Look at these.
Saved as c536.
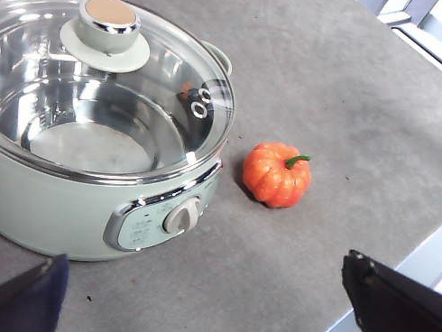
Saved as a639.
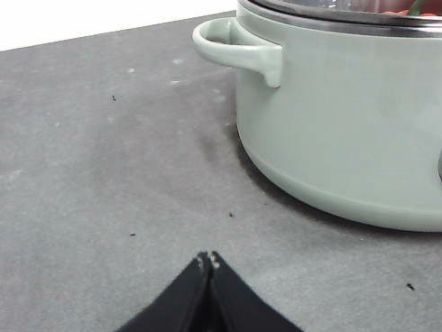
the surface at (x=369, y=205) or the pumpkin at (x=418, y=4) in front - the surface at (x=369, y=205)
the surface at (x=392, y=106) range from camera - 0.209 m
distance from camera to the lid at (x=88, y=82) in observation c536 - 0.454 m
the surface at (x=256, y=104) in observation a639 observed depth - 0.272 m
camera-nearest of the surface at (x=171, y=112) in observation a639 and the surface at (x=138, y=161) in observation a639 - the surface at (x=138, y=161) in observation a639
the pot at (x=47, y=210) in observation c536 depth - 0.304 m
